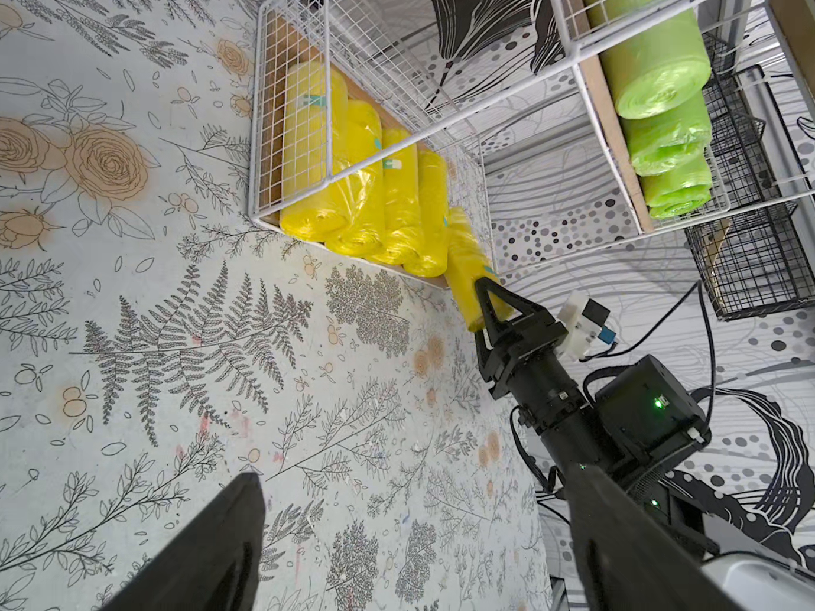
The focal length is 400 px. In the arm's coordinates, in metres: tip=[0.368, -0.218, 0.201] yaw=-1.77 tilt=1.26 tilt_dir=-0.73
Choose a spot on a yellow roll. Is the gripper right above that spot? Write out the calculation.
Yellow roll: pixel (316, 217)
Where the gripper would land: (66, 489)
Offset right in the picture ~ 0.082 m
Offset up in the picture ~ 0.169 m
Picture right, in the arm's axes = (cos(yaw), sin(yaw)) = (cos(-1.77), sin(-1.77)) = (-0.198, -0.980)
Picture up, in the arm's axes = (-sin(yaw), cos(yaw)) = (0.980, -0.198)
Move = offset right * picture right + offset up * picture up = 0.082 * (-0.198, -0.980) + 0.169 * (0.980, -0.198) = (0.149, -0.114) m
New position = tip + move = (0.368, -0.218) + (0.149, -0.114) = (0.517, -0.332) m
Distance to move = sqrt(0.149**2 + (-0.114)**2) = 0.188 m
Lined up (within 0.02 m)? 0.188 >= 0.02, so no
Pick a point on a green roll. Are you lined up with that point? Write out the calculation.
Green roll: pixel (666, 137)
Where the gripper would land: (66, 489)
Offset right in the picture ~ 0.153 m
Offset up in the picture ~ 0.182 m
Picture right, in the arm's axes = (cos(yaw), sin(yaw)) = (cos(-1.77), sin(-1.77)) = (-0.198, -0.980)
Picture up, in the arm's axes = (-sin(yaw), cos(yaw)) = (0.980, -0.198)
Move = offset right * picture right + offset up * picture up = 0.153 * (-0.198, -0.980) + 0.182 * (0.980, -0.198) = (0.148, -0.186) m
New position = tip + move = (0.368, -0.218) + (0.148, -0.186) = (0.516, -0.404) m
Distance to move = sqrt(0.148**2 + (-0.186)**2) = 0.238 m
Lined up (within 0.02 m)? 0.238 >= 0.02, so no
